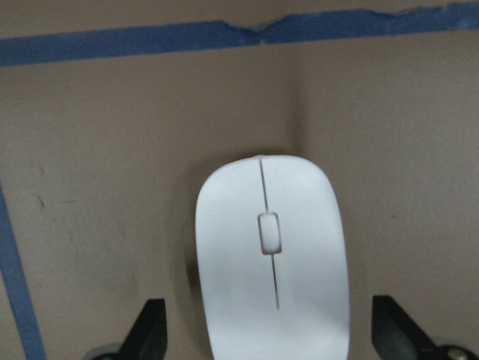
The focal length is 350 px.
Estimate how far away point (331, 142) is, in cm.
14.5
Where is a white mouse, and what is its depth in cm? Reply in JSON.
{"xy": [272, 254], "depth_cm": 13.3}
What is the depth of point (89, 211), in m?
0.150
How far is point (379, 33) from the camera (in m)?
0.133
